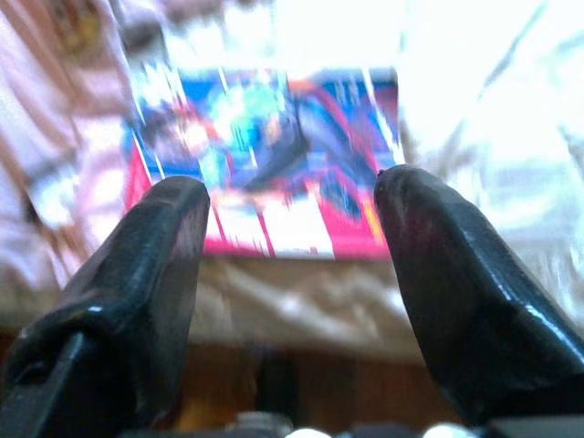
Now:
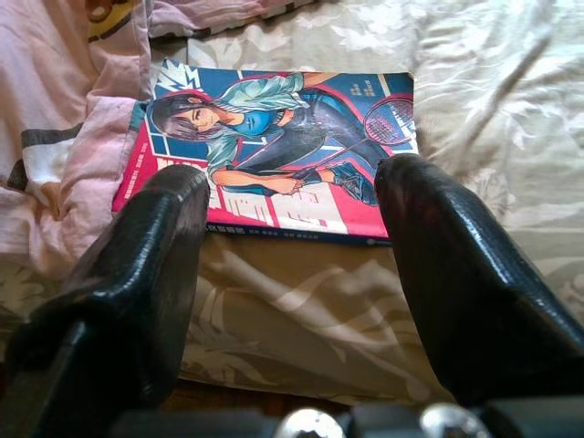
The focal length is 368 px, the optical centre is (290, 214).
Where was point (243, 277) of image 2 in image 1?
[243, 287]
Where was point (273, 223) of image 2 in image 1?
[265, 241]
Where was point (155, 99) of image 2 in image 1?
[140, 112]
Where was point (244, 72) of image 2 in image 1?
[225, 70]
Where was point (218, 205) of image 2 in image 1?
[215, 226]
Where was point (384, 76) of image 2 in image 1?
[369, 69]
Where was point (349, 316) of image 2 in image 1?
[337, 311]
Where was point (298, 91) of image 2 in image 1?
[282, 91]
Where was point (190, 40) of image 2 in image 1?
[164, 28]
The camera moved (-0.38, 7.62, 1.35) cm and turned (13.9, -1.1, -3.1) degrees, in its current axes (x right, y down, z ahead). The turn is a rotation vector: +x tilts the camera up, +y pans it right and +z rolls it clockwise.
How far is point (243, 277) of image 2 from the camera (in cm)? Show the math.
In image 1: (243, 287)
Lens distortion: small
Corrected for the turn = (243, 287) rotated by (-13.9, 1.1, 3.1) degrees = (240, 383)
Shift in y = 383 - 277 = 106 px
Pixels from centre = 383 - 214 = 169 px
Depth = (focal length * move down - pixels from centre * move ahead) / shift = (368 * 7.62 - 169 * 1.35) / 106 = (2804.16 - 228.15) / 106 = 2576.01 / 106 = 24.3 cm
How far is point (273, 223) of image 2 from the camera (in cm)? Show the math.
In image 1: (265, 241)
Lens distortion: small
Corrected for the turn = (265, 241) rotated by (-13.9, 1.1, 3.1) degrees = (267, 333)
Shift in y = 333 - 223 = 110 px
Pixels from centre = 333 - 214 = 119 px
Depth = (focal length * move down - pixels from centre * move ahead) / shift = (368 * 7.62 - 119 * 1.35) / 110 = (2804.16 - 160.65) / 110 = 2643.51 / 110 = 24.0 cm
